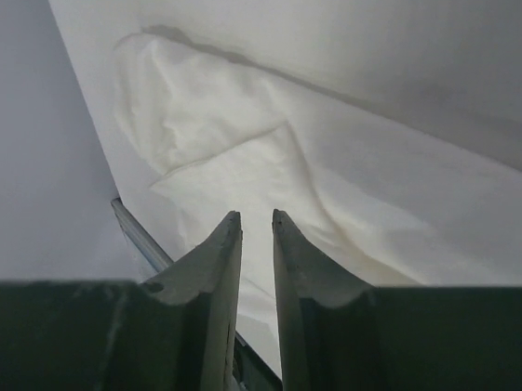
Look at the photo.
If I wanted my jaws lined up with the white cloth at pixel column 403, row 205, how far would I slide sideways? Give it in millimeters.
right 63

Given the gripper's current pointing direction, how far ahead of the fingertips is the white cloth? Give it in millimeters.
7

